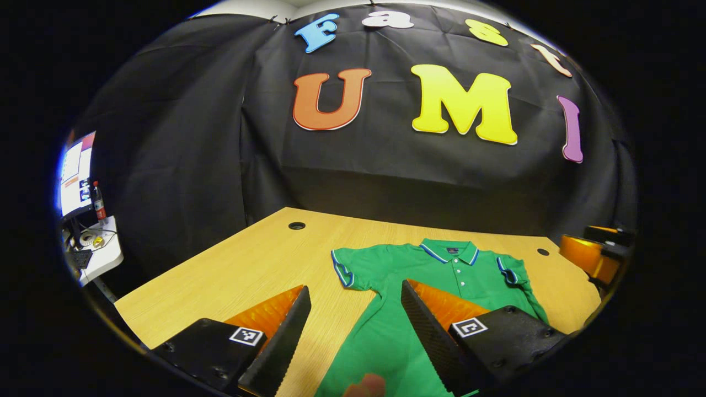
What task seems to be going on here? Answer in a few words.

Folding or handling a shirt

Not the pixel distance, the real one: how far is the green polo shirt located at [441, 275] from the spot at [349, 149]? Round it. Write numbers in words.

Forty-six centimetres.

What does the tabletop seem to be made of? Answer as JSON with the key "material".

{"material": "wood"}

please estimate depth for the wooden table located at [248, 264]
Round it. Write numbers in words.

Thirty-one centimetres.

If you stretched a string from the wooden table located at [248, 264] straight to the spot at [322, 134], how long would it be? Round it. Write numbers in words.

Forty-seven centimetres.

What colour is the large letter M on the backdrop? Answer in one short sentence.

The letter M is yellow.

